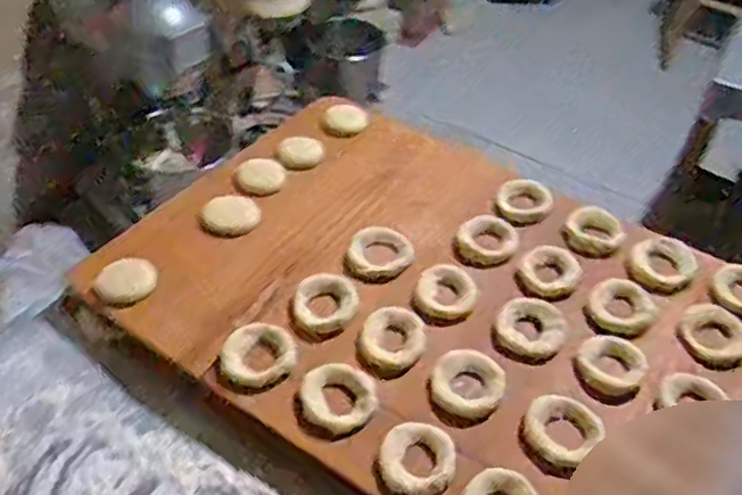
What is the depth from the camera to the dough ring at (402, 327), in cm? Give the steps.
Edges: (392, 306), (392, 377)
Actual size across the view: about 6.6 cm
Size in pixels = 377 - 306 = 71 px
Focal length: about 730 px
Distance = focal length * actual size / size in pixels = 730 * 6.6 / 71 = 67.9 cm
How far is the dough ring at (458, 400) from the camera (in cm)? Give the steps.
Edges: (429, 385), (506, 385)
Actual size across the view: about 6.7 cm
Size in pixels = 506 - 429 = 77 px
Distance = focal length * actual size / size in pixels = 730 * 6.7 / 77 = 63.5 cm
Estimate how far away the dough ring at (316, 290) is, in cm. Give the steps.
Edges: (291, 303), (359, 303)
Actual size across the view: about 6.7 cm
Size in pixels = 359 - 291 = 68 px
Distance = focal length * actual size / size in pixels = 730 * 6.7 / 68 = 71.9 cm
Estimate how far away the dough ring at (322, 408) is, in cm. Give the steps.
Edges: (298, 399), (378, 399)
Actual size across the view: about 6.9 cm
Size in pixels = 378 - 298 = 80 px
Distance = focal length * actual size / size in pixels = 730 * 6.9 / 80 = 63.0 cm
